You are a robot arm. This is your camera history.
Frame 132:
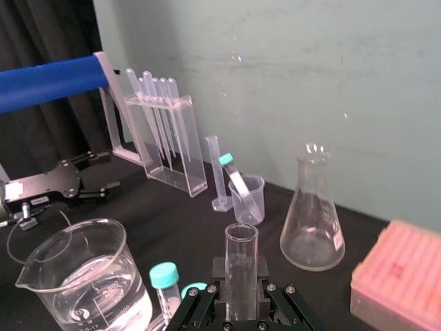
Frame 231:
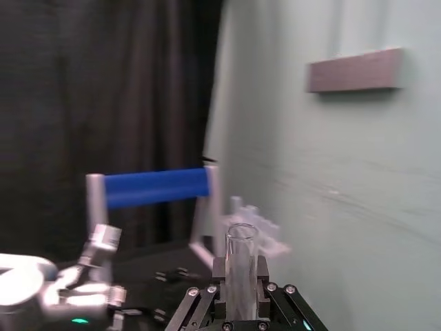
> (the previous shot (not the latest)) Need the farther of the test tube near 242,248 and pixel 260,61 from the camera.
pixel 260,61
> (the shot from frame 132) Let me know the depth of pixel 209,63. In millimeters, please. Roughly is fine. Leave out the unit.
881
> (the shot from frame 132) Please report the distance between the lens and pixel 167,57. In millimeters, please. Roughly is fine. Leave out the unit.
1029
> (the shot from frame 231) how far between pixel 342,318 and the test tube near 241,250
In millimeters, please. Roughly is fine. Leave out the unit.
801
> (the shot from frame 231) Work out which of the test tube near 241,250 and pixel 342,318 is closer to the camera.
test tube near 241,250
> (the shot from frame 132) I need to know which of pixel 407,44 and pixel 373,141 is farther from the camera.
pixel 373,141
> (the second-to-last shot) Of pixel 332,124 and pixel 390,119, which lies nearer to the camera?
pixel 390,119
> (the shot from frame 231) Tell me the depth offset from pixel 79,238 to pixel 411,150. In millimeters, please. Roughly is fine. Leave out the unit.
-614
